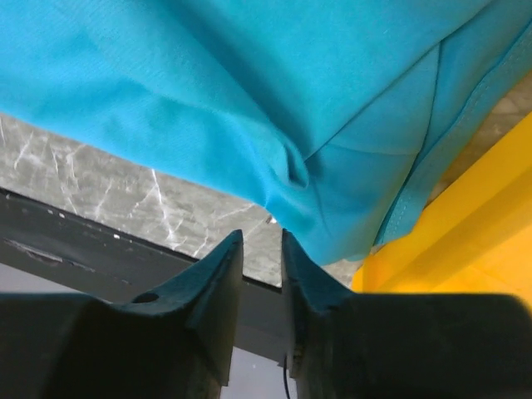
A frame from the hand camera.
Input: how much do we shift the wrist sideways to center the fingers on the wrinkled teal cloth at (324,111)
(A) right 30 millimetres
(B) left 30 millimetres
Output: A
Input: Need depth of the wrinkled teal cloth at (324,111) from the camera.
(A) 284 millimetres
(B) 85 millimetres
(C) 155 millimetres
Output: C
